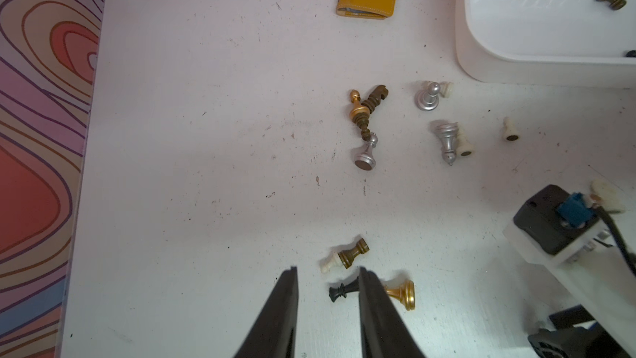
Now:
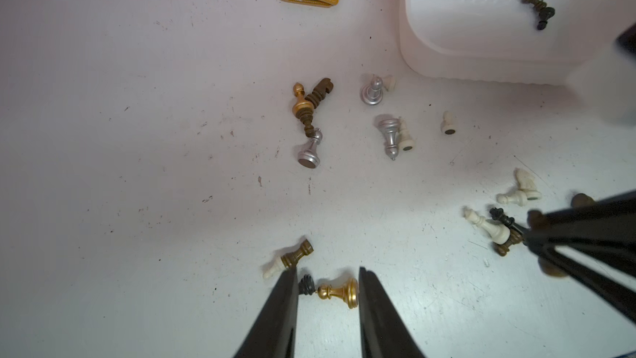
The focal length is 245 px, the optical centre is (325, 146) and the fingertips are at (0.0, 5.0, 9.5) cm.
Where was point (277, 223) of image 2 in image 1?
[333, 221]
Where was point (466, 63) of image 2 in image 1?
[532, 67]
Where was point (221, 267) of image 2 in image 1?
[282, 258]
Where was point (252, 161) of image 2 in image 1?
[311, 162]
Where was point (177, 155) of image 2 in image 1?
[244, 154]
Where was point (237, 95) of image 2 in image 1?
[297, 102]
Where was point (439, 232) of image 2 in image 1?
[501, 241]
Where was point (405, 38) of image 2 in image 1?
[462, 45]
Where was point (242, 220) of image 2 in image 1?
[301, 216]
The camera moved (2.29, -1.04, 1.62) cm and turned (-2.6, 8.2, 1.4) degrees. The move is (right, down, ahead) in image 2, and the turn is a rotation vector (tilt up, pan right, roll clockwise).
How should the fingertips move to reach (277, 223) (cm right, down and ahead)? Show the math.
In image 1: (333, 221)
Lens distortion: small
Without the rotation = (333, 221) rotated by (2.6, -8.2, -1.4) degrees = (300, 210)
Disparity in x = 300 - 277 = 23 px
Pixels from centre = 300 - 325 = -25 px
Depth = (focal length * move right - pixels from centre * move ahead) / disparity = (245 * 2.29 - (-25) * 1.62) / 23 = (561.05 - (-40.5)) / 23 = 601.55 / 23 = 26.2 cm
Right of the camera: about -5.2 cm
Down from the camera: about 7.8 cm
Offset = (right, down, depth) - fingertips = (-5.2, 7.8, 26.2) - (0.0, 5.0, 9.5) = (-5.2, 2.8, 16.7) cm
Between the fingers? no
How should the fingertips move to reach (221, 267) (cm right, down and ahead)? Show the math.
In image 1: (282, 258)
Lens distortion: small
Without the rotation = (282, 258) rotated by (2.6, -8.2, -1.4) degrees = (249, 250)
Disparity in x = 249 - 221 = 28 px
Pixels from centre = 249 - 325 = -76 px
Depth = (focal length * move right - pixels from centre * move ahead) / disparity = (245 * 2.29 - (-76) * 1.62) / 28 = (561.05 - (-123.12)) / 28 = 684.17 / 28 = 24.4 cm
Right of the camera: about -10.4 cm
Down from the camera: about 11.3 cm
Offset = (right, down, depth) - fingertips = (-10.4, 11.3, 24.4) - (0.0, 5.0, 9.5) = (-10.4, 6.3, 14.9) cm
Between the fingers? no
